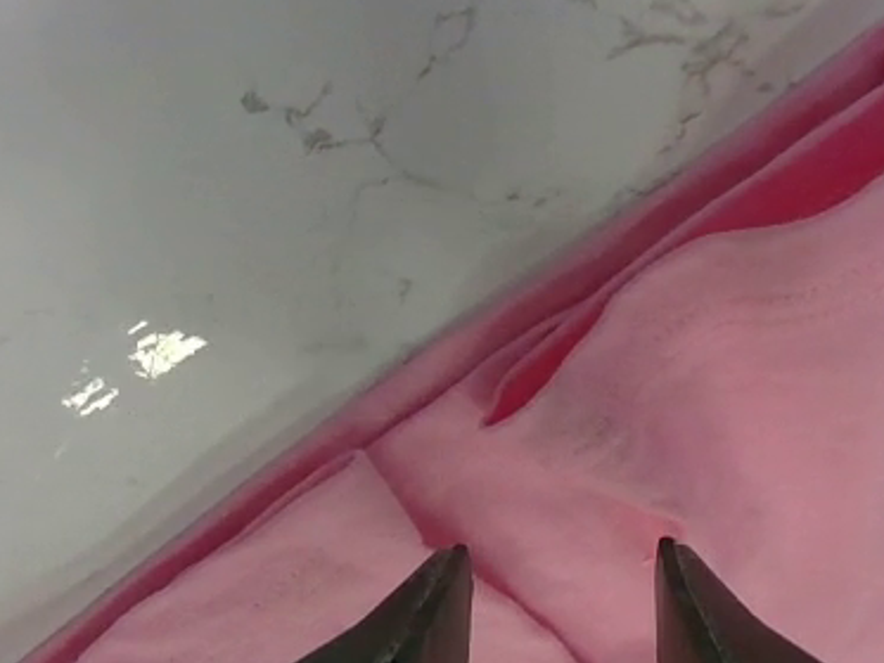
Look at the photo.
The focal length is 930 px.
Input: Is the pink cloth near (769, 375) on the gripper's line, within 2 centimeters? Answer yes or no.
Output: no
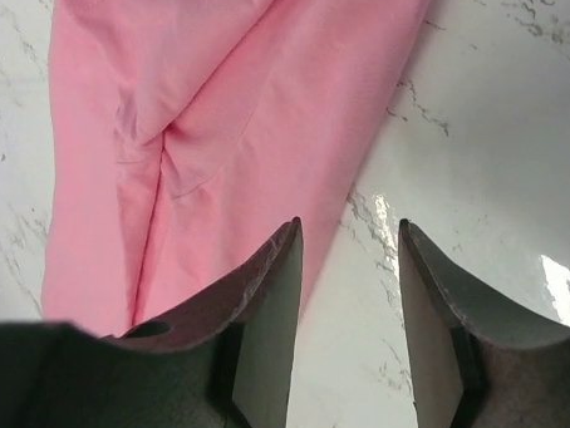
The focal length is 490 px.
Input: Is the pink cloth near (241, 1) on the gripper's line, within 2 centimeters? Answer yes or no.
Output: no
